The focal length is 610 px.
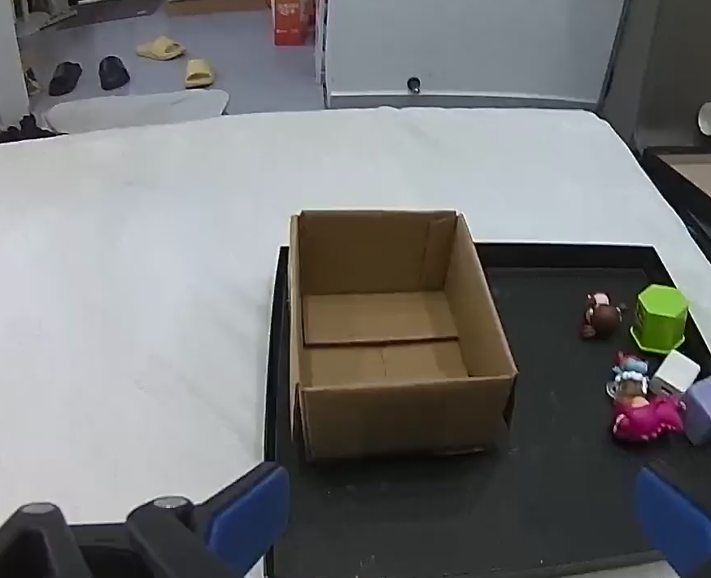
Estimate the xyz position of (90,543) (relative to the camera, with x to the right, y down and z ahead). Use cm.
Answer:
(-4.4, 3.9, 8.6)

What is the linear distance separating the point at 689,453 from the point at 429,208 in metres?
0.410

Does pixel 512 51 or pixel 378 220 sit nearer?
pixel 378 220

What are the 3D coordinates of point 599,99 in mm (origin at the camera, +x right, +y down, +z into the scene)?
(799, -654, 1871)

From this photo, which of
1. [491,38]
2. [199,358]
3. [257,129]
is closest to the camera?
[199,358]

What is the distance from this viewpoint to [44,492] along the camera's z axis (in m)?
0.440

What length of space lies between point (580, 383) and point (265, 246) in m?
0.362

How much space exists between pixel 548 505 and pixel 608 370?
161 mm

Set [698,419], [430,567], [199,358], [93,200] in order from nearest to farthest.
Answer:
[430,567] < [698,419] < [199,358] < [93,200]

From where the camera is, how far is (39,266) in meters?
0.649

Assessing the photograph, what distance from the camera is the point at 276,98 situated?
195.6 cm

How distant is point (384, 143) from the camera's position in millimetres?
842

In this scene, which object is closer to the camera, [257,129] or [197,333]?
[197,333]

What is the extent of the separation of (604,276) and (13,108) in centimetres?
195.0

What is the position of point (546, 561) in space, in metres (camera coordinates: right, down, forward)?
(0.133, 0.197, 0.393)

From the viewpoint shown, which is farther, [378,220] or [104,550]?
[378,220]

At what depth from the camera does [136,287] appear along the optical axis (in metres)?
0.621

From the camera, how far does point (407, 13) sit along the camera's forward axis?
1.713 m

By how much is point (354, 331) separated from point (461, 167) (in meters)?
0.346

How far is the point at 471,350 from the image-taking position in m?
0.500

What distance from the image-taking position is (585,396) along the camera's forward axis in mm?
507

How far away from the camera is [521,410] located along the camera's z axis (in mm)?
497

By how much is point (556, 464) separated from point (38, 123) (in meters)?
2.001
